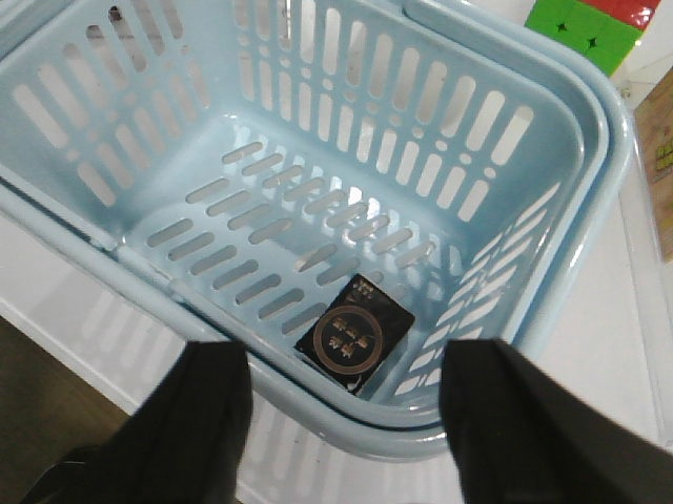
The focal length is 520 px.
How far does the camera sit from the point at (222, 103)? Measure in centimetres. approximately 44.8 cm
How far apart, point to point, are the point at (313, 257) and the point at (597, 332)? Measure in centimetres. approximately 23.0 cm
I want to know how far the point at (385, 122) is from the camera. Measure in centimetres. approximately 37.5 cm
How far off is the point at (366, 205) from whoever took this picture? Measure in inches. approximately 17.2 in
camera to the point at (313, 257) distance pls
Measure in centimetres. approximately 41.6 cm
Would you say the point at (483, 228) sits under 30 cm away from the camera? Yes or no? no
